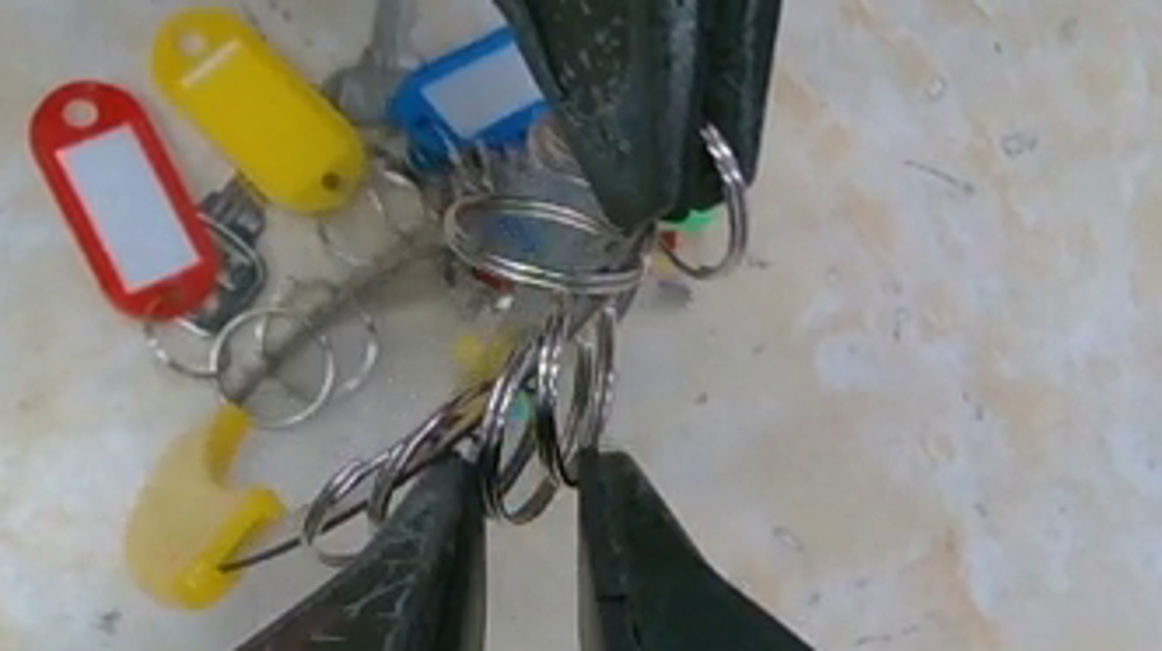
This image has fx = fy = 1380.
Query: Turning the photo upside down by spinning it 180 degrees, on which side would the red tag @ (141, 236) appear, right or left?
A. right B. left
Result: A. right
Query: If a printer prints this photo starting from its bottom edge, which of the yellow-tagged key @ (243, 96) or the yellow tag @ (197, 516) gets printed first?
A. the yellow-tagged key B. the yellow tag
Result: B. the yellow tag
